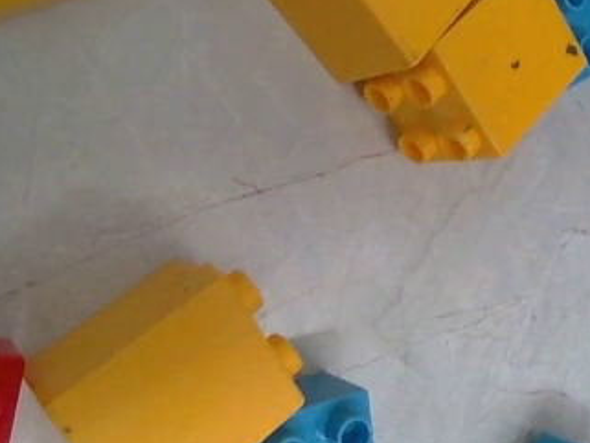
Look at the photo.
Input: Where along the depth axis is the slanted yellow brick near (x=162, y=390), counting from the camera?
1) 45 centimeters
2) 30 centimeters
3) 13 centimeters
4) 20 centimeters
Output: 3
Input: Point (x=589, y=166) is how far from the camera?
1) 10 centimeters
2) 15 centimeters
3) 22 centimeters
Output: 3
Input: Given point (x=366, y=434) and point (x=201, y=322), return the one farther from the camera.
1) point (x=201, y=322)
2) point (x=366, y=434)
Output: 2
